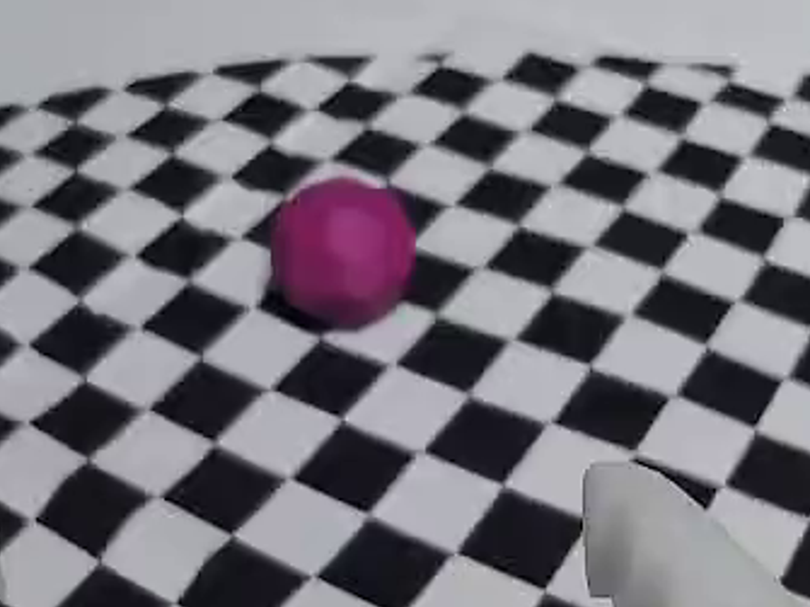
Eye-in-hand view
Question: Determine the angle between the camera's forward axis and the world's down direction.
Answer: 50 deg.

